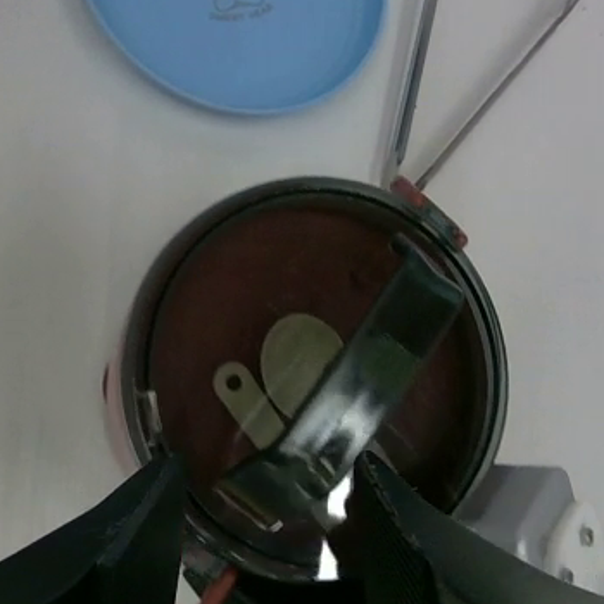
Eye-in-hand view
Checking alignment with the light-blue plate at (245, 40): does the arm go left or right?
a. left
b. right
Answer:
a. left
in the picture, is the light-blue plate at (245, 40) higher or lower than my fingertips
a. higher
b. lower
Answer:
a. higher
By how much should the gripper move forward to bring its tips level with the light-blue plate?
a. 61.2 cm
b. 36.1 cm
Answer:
b. 36.1 cm
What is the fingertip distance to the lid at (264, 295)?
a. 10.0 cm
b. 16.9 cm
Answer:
a. 10.0 cm
